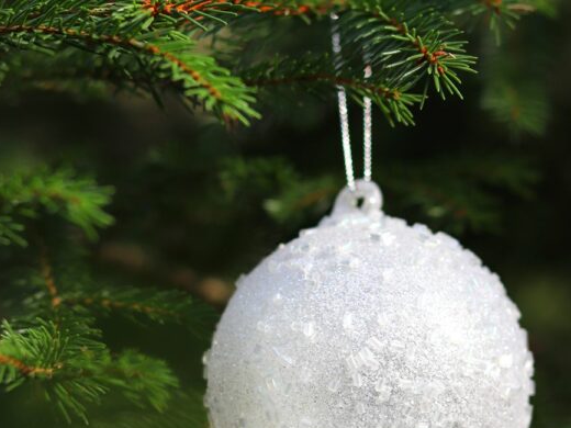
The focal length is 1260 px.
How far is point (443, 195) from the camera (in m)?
0.372
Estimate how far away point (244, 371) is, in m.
0.296
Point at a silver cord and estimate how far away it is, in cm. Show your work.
Position in the image: (345, 113)
Endpoints: (334, 12), (354, 188)
Size in pixels = √((354 − 334)² + (188 − 12)²) = 177 px
Real size ≈ 4.6 cm
Distance = focal length × real size / size in pixels = 1260 × 4.6 / 177 = 32.7 cm
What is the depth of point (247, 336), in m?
0.296
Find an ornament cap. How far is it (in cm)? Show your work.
Position in the image: (356, 204)
Endpoints: (321, 223), (381, 191)
Size in pixels = √((381 − 321)² + (223 − 191)²) = 68 px
Real size ≈ 1.8 cm
Distance = focal length × real size / size in pixels = 1260 × 1.8 / 68 = 33.4 cm
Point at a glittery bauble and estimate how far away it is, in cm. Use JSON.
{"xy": [370, 376], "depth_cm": 28.5}
